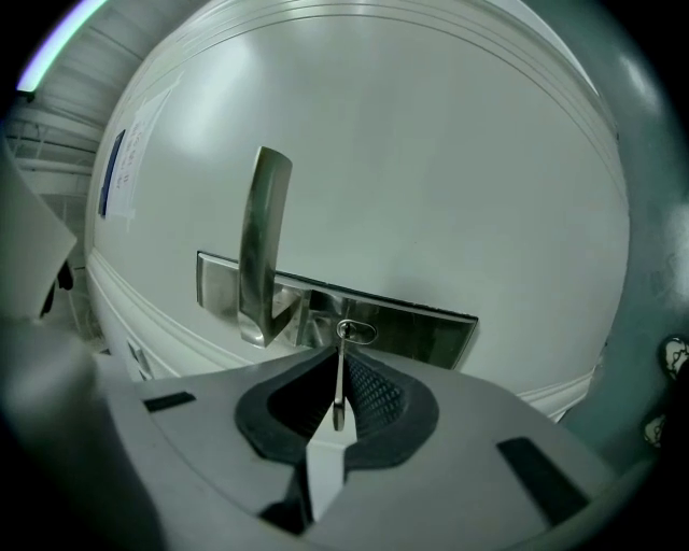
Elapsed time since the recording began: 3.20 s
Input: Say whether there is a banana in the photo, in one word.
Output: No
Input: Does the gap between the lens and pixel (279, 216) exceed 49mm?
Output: Yes
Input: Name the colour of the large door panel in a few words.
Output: White or pale grey
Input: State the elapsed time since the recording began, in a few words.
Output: 3.20 s
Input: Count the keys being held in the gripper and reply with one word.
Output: One
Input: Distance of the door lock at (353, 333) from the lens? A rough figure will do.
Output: 149mm
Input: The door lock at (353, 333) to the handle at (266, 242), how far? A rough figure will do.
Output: 111mm
